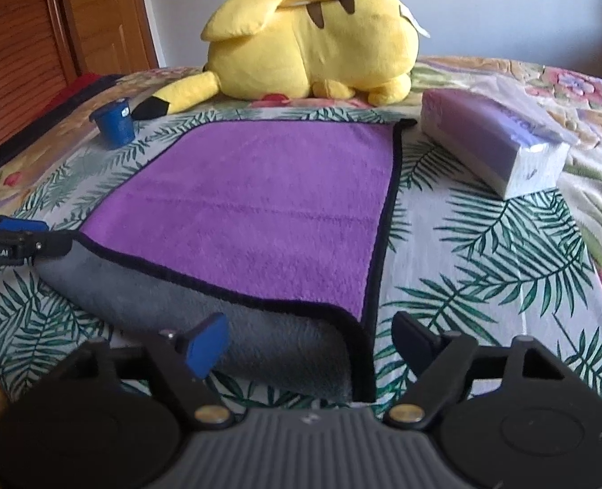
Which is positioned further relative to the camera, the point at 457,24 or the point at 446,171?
the point at 457,24

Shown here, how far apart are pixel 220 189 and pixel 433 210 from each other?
0.637 ft

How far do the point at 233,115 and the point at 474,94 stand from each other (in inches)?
13.42

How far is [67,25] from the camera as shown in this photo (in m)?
0.61

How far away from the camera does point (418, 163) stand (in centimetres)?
31.6

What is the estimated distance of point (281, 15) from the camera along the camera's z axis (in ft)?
1.58

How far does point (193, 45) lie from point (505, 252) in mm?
1936

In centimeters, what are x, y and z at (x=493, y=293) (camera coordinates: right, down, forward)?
(12.7, 3.3, 19.1)

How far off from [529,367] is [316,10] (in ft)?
1.95

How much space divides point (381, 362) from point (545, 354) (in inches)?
4.24

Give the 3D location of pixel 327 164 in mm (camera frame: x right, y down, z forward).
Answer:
(26, -80, 321)

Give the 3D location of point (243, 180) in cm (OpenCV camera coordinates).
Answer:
(-5.6, -6.2, 31.4)

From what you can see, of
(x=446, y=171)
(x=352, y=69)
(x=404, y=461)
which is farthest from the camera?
(x=352, y=69)

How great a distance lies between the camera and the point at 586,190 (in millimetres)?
285

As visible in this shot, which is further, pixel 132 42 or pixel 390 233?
pixel 132 42

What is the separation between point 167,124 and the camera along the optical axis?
0.49 metres

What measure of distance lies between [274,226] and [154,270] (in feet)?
0.32

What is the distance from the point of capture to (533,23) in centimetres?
95.1

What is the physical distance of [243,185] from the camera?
0.31 meters

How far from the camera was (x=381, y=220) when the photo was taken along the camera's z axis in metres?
0.25

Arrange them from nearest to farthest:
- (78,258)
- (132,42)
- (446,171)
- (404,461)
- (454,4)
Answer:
(404,461), (78,258), (446,171), (454,4), (132,42)

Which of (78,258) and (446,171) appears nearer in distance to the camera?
(78,258)

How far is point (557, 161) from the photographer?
0.799 feet
